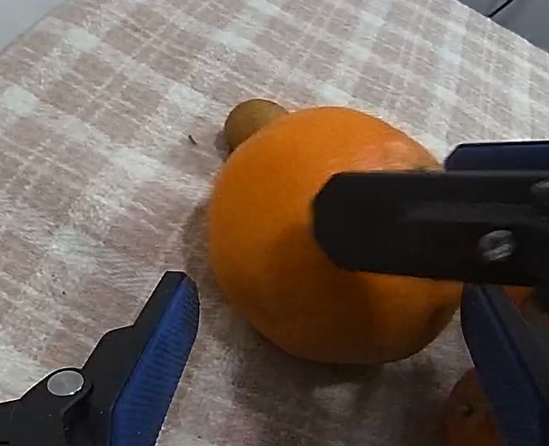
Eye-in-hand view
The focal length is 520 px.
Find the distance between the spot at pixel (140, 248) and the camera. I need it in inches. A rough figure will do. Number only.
6

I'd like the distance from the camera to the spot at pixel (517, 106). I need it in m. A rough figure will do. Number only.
0.26

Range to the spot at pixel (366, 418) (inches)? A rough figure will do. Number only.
5

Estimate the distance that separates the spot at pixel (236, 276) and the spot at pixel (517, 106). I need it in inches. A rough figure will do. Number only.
8

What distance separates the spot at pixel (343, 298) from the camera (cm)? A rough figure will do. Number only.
12

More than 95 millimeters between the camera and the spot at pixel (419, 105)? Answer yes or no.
yes

